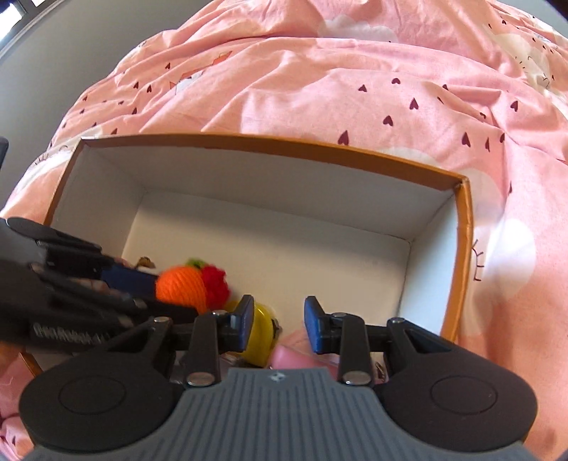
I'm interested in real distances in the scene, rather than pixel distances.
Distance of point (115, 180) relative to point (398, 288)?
In the real scene, point (398, 288) and point (115, 180) are separated by 10.7 in, point to point.

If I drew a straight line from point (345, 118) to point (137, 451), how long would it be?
As the crow flies, point (345, 118) to point (137, 451) is 8.5 in.

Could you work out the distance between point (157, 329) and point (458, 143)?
As the crow flies, point (157, 329) to point (458, 143) is 8.2 in.

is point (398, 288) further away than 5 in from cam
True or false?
true

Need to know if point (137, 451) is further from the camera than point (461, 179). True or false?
false

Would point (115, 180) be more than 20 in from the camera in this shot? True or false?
false

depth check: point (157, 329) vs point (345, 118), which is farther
Comparing point (157, 329) with point (345, 118), the object at greater depth is point (345, 118).

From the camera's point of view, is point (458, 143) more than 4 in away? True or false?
true

